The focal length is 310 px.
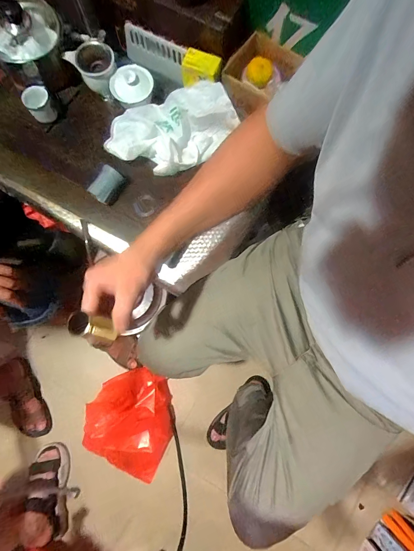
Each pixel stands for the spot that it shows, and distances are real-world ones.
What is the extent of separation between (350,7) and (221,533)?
127.1 cm

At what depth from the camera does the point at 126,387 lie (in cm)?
96.0

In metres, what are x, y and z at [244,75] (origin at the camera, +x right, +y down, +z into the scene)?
(0.073, -0.388, 0.598)

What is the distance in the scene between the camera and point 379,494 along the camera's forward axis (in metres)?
1.006

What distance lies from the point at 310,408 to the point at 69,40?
0.925 meters

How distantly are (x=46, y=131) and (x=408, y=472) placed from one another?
1427 millimetres

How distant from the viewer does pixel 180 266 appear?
657mm

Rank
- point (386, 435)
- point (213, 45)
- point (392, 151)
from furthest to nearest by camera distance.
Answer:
point (213, 45) > point (386, 435) > point (392, 151)

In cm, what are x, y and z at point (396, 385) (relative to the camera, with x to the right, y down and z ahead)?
(17.9, 10.4, 29.1)

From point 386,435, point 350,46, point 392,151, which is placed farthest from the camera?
point 386,435

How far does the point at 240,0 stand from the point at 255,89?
0.149 metres

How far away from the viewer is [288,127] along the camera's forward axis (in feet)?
1.194

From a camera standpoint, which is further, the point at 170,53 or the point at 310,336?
the point at 170,53

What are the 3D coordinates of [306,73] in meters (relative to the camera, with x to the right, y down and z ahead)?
(0.106, -0.217, 0.329)

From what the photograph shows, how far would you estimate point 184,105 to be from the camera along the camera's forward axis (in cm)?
59.5

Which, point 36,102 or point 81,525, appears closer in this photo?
point 36,102

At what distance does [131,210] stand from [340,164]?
448mm

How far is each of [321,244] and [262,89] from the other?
0.402 m

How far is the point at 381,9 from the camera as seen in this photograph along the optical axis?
22.9cm

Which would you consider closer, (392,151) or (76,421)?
(392,151)

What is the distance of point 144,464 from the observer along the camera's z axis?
1000 millimetres

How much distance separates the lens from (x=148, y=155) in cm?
63.3

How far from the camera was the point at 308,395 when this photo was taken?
1.770ft
